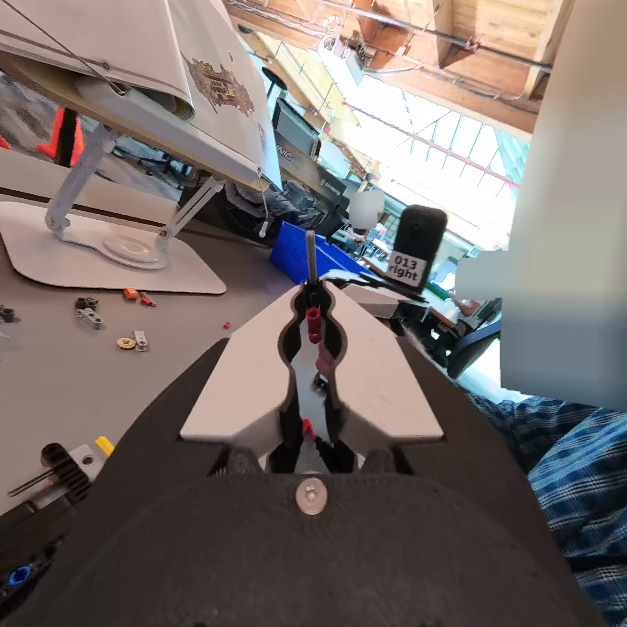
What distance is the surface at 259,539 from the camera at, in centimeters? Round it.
4 centimeters.
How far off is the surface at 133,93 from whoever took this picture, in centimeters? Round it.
20 centimeters.
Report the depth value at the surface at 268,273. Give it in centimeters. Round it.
About 59 centimeters from the camera.
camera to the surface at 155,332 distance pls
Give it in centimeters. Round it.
About 27 centimeters.
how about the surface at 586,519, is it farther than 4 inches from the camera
yep
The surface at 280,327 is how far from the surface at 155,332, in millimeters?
It's about 222 millimeters.
